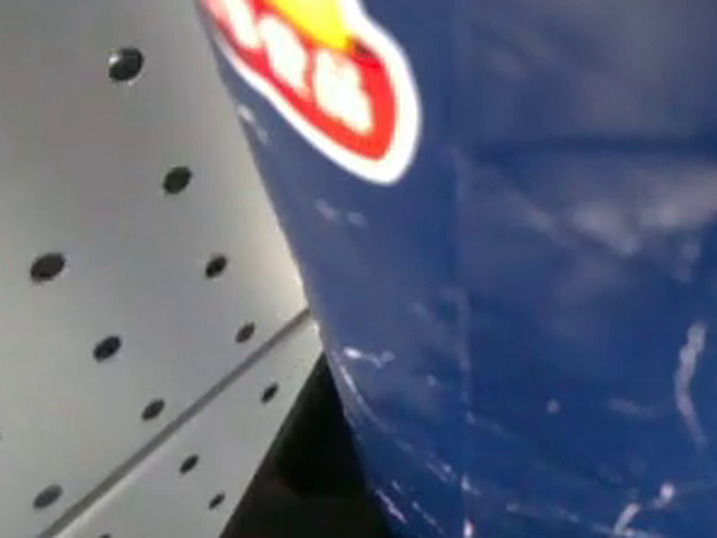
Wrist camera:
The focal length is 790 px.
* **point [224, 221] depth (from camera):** 14.9 centimeters
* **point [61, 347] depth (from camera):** 13.8 centimeters
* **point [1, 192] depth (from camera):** 11.5 centimeters
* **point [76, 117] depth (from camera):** 11.6 centimeters
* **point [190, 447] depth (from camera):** 18.2 centimeters
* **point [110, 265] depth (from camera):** 13.6 centimeters
